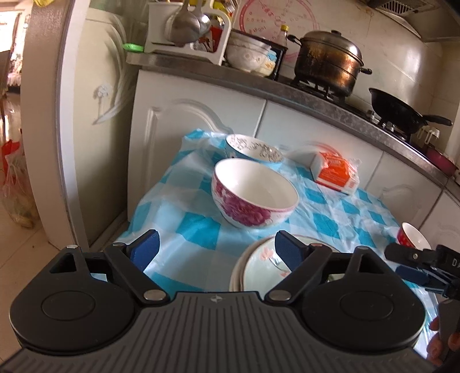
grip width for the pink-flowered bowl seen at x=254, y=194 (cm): 10.5
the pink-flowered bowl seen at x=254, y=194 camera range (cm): 31.9
